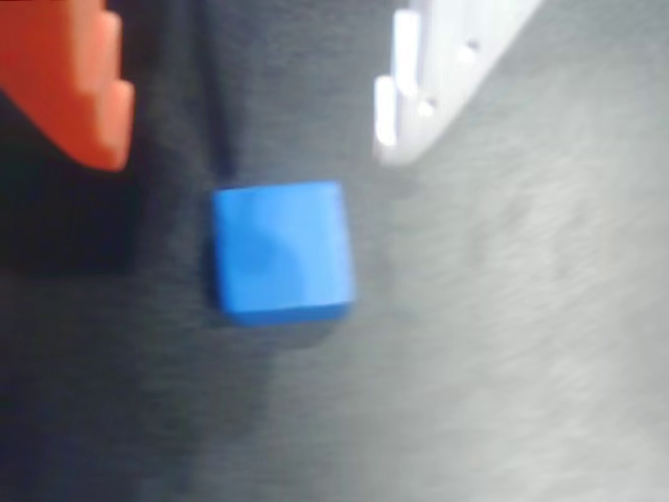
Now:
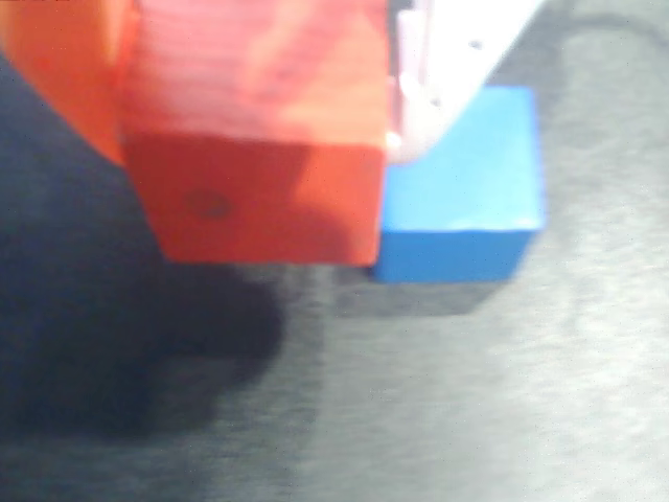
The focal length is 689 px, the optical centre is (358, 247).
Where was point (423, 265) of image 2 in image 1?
[272, 320]
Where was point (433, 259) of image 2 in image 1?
[277, 318]
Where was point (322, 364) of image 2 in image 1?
[204, 396]
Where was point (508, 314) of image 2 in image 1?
[345, 345]
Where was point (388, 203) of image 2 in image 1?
[233, 290]
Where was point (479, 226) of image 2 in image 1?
[302, 303]
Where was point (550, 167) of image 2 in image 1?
[381, 215]
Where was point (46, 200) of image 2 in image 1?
out of view
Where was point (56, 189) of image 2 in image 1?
out of view
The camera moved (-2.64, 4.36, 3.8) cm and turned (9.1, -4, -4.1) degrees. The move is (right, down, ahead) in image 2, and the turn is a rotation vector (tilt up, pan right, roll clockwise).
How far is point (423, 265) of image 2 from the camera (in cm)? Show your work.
In image 1: (272, 320)
Lens distortion: small
With the camera's turn undone = (272, 320) rotated by (-9.1, 4, 4.1) degrees = (310, 428)
Disparity in y = 428 - 265 = 163 px
Pixels from centre = 428 - 247 = 181 px
Depth = (focal length * move down - pixels from centre * move ahead) / disparity = (689 * 4.36 - 181 * 3.8) / 163 = (3004.04 - 687.8) / 163 = 2316.24 / 163 = 14.2 cm
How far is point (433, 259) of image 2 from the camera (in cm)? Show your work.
In image 1: (277, 318)
Lens distortion: small
With the camera's turn undone = (277, 318) rotated by (-9.1, 4, 4.1) degrees = (315, 426)
Disparity in y = 426 - 259 = 167 px
Pixels from centre = 426 - 247 = 179 px
Depth = (focal length * move down - pixels from centre * move ahead) / disparity = (689 * 4.36 - 179 * 3.8) / 167 = (3004.04 - 680.2) / 167 = 2323.84 / 167 = 13.9 cm
